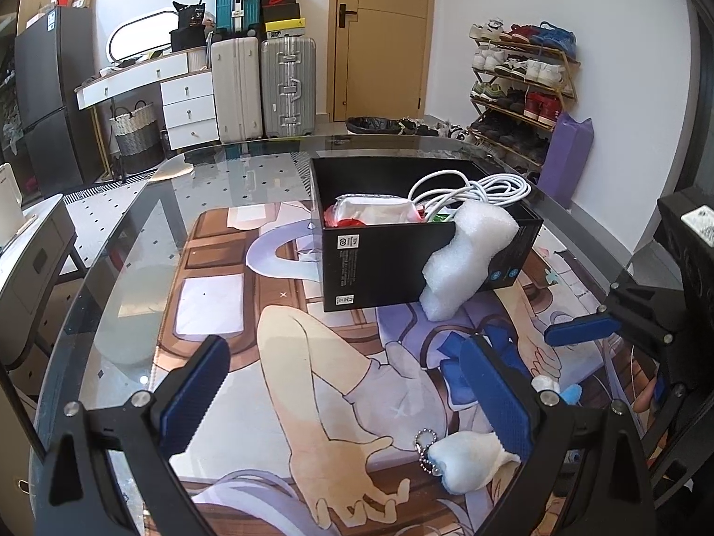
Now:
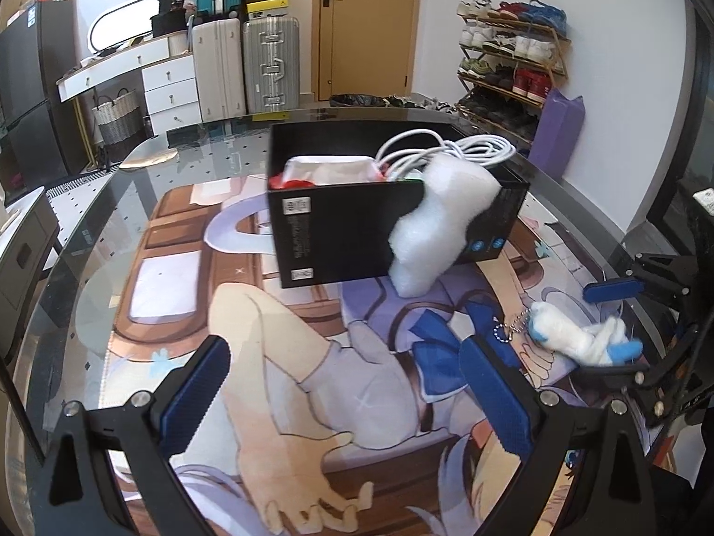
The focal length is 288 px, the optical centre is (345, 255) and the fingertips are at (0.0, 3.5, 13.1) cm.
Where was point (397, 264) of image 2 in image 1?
[429, 292]
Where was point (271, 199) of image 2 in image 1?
[325, 235]
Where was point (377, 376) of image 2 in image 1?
[411, 389]
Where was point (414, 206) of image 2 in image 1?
[445, 243]
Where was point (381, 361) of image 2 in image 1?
[415, 376]
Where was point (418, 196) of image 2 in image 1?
[449, 235]
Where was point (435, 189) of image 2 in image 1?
[465, 230]
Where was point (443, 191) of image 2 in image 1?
[472, 233]
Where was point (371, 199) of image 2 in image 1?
[410, 237]
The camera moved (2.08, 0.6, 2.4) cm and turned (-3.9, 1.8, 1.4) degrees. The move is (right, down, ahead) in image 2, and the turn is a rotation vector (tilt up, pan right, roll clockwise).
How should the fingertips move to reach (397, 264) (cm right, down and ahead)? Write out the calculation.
Match in image 1: (429, 292)
Lens distortion: too large to triangulate
Estimated depth ≈ 17.7 cm
Right of the camera = (x - centre x) × depth / focal length = (397 - 345) × 17.7 / 288 = 3.2 cm
Down from the camera = (y - centre y) × depth / focal length = (264 - 255) × 17.7 / 288 = 0.6 cm
From the fingertips = (right, down, depth) - fingertips = (3.2, 0.6, 17.7) - (0.0, 3.5, 13.1) = (3.2, -2.9, 4.6) cm
Is that point where the fingertips would close? no
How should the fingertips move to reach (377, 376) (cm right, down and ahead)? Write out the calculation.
Match in image 1: (411, 389)
Lens distortion: too large to triangulate
Estimated depth ≈ 14.6 cm
Right of the camera ≈ 1.7 cm
Down from the camera ≈ 6.6 cm
From the fingertips = (right, down, depth) - fingertips = (1.7, 6.6, 14.6) - (0.0, 3.5, 13.1) = (1.7, 3.1, 1.5) cm
Is that point where the fingertips would close? no
